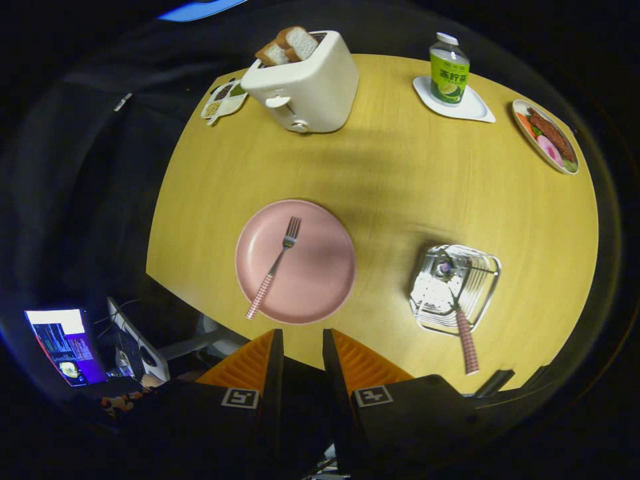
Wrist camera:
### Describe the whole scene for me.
A light wooden table is set with kitchen and food items, including a white toaster, a pink plate, a wire basket, a bottle and an oval dish of food. Two orange gripper fingers reach in from the bottom edge. The surroundings are mostly dark, with a lit screen at the lower left.

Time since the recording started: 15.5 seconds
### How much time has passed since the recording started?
15.5 seconds

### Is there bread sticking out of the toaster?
Yes, slices of bread are sticking out of the top of the toaster.

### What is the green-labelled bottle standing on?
The bottle is standing on a small white dish.

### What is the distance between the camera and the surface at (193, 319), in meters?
1.096

